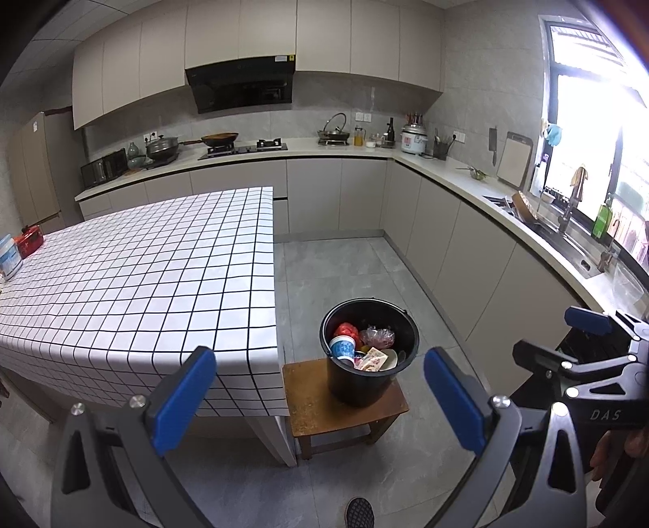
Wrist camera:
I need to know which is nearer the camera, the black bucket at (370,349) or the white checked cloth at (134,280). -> The white checked cloth is the nearer one.
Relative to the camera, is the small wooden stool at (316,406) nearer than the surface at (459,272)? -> Yep
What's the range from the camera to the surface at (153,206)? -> 71.8 cm, roughly.
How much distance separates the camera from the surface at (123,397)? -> Roughly 30.1 cm.
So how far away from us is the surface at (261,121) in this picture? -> Approximately 193.3 cm.
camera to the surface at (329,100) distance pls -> I'd say 189.3 cm.
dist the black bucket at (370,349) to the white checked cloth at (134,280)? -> Roughly 57.1 cm in a straight line.
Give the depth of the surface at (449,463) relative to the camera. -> That's 75.8 cm.
